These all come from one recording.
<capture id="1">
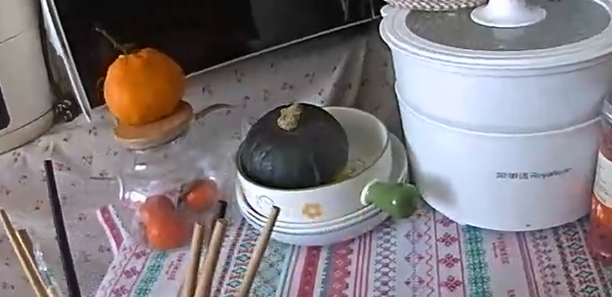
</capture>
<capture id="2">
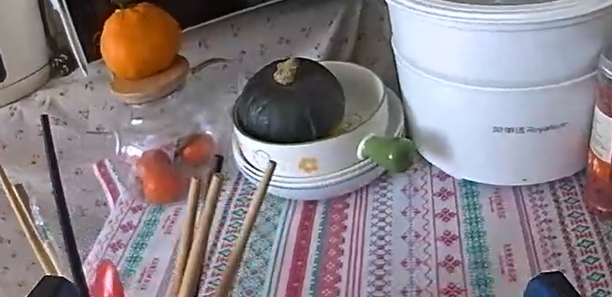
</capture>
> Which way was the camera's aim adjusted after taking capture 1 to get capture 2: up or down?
Down.
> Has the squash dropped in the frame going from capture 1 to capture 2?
No.
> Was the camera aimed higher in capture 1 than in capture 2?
Yes.
